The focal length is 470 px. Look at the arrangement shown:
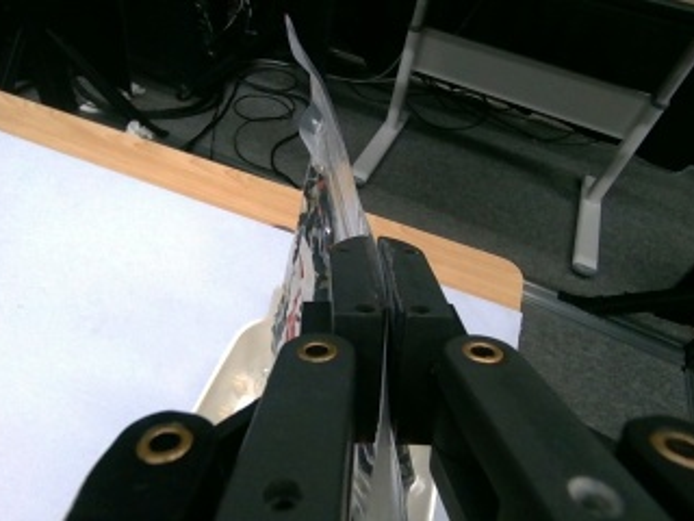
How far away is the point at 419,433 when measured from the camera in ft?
0.28

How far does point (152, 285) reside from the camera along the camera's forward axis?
40.3 cm

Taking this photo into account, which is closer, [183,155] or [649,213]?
[183,155]

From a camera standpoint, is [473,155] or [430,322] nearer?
[430,322]

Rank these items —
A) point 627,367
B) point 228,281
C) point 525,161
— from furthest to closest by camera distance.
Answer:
point 525,161 → point 627,367 → point 228,281

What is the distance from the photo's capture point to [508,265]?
496 mm

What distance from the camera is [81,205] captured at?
0.45m

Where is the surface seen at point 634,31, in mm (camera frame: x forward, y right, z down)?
(1316, 789, -630)

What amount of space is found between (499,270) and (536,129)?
1.60 meters

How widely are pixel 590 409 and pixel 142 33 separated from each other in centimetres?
176.0

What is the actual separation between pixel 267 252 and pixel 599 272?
49.43 inches

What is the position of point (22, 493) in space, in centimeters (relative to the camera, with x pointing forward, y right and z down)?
(29.0, -20.7, 14.9)

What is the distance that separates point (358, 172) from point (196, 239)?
1.11 meters

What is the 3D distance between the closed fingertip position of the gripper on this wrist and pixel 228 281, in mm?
326

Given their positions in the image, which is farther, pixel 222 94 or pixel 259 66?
pixel 259 66

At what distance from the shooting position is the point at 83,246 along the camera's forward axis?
419mm

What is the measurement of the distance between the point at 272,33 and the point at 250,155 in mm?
655

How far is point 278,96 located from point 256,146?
319 mm

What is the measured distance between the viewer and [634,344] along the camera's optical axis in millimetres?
1245

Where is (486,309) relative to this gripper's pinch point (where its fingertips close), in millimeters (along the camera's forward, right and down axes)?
(332, 125, 37)

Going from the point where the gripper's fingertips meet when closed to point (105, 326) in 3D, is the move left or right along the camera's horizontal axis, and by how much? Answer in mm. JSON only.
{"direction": "left", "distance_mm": 200}

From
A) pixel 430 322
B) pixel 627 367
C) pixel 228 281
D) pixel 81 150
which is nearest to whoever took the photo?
pixel 430 322

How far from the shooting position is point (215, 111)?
5.446ft

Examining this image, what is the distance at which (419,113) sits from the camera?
5.998ft

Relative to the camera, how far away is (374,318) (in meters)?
0.08

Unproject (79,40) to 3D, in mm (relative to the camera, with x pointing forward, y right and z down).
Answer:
(1401, -819, -674)

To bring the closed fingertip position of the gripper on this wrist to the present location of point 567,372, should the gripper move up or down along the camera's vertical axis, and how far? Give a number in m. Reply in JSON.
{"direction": "down", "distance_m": 0.264}
